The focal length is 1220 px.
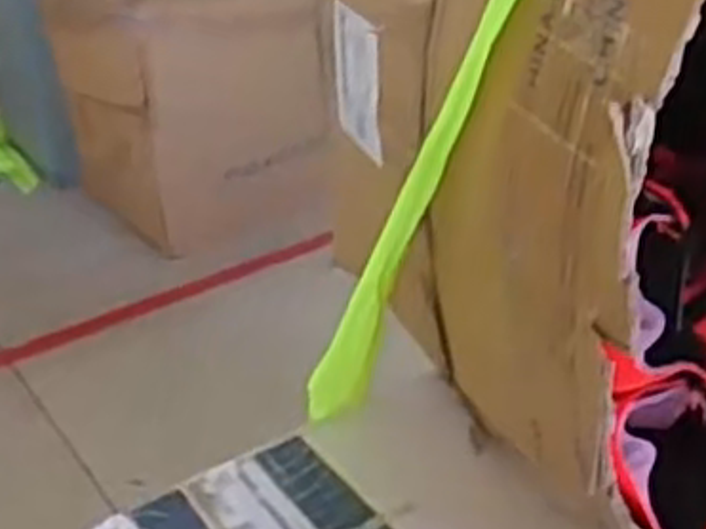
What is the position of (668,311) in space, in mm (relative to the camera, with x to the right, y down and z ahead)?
(155, 23, 591)

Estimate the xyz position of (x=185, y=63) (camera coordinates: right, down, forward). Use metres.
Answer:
(-0.323, -0.393, 2.389)

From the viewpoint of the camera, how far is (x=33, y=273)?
262.3cm

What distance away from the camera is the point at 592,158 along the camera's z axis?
0.562 meters

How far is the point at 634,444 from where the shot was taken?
2.086 ft

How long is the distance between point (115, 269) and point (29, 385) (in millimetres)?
393

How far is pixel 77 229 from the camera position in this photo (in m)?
2.752

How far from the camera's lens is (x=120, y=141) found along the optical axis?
2646 mm

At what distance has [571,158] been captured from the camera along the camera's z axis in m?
0.579

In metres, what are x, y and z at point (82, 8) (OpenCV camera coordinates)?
(-0.535, -0.512, 2.456)

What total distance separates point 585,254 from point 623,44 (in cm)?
10.3

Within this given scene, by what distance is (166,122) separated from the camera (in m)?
2.485

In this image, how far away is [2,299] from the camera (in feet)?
8.373

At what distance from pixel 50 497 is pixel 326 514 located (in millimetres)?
1317

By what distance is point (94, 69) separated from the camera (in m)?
2.536

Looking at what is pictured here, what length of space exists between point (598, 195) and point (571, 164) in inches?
1.10

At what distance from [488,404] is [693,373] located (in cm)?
20.1

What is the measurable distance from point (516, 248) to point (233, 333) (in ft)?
5.422
